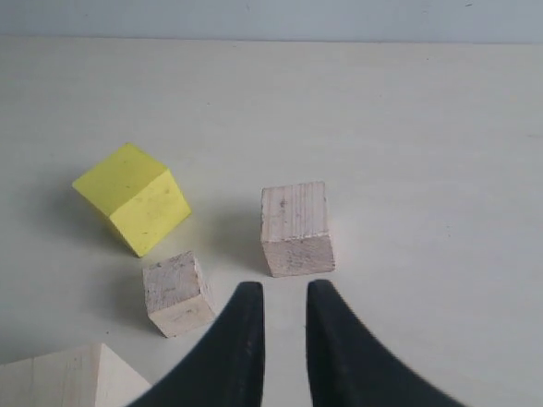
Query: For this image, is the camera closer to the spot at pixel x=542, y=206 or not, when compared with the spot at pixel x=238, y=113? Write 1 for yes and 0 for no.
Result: 1
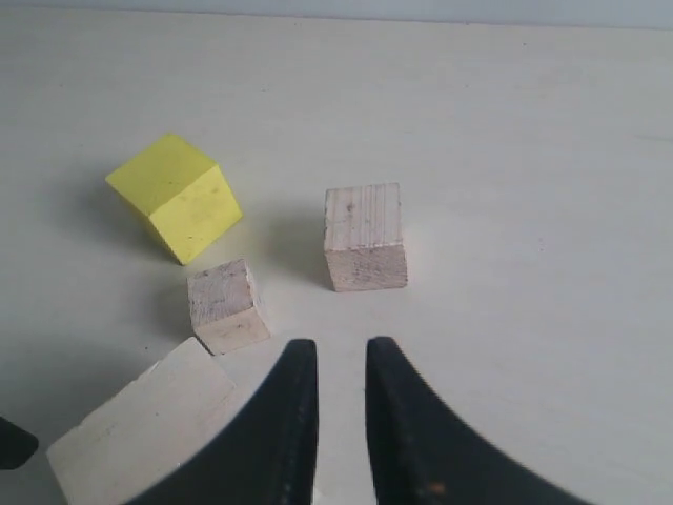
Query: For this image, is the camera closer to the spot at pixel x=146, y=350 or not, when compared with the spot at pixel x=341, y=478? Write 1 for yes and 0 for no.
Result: 0
